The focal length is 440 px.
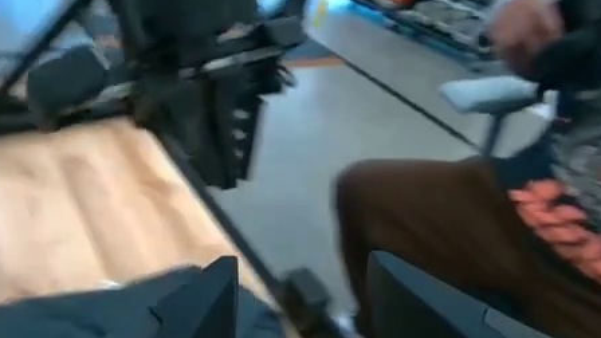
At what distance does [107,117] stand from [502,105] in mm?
790

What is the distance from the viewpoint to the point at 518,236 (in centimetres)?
74.6

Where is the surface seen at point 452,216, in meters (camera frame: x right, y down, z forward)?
(0.263, 0.084, 0.773)

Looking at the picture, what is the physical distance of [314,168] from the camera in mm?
1871

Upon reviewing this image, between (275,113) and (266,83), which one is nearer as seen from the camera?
(266,83)

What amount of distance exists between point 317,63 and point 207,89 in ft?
8.674

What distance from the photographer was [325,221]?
1598mm

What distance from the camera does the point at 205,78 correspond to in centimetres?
27.9

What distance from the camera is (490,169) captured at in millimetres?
779

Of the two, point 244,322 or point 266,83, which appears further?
point 266,83

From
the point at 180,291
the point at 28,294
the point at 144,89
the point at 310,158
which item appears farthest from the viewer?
the point at 310,158

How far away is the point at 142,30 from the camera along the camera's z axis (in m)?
0.254

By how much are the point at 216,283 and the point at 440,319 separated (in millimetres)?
41

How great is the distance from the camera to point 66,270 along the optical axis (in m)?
0.421

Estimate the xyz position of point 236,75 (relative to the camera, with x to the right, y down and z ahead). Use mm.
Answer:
(-42, -61, 287)

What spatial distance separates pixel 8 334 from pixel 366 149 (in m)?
1.845

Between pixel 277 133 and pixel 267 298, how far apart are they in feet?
5.404

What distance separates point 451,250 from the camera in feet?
2.549

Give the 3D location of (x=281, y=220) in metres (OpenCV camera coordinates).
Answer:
(-0.073, 0.186, 1.558)

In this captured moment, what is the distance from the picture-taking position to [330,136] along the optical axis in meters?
2.128

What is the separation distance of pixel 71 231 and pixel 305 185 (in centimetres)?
132.2

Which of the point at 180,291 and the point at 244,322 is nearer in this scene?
the point at 180,291

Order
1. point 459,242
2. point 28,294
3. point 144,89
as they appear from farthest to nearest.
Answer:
point 459,242 > point 28,294 > point 144,89
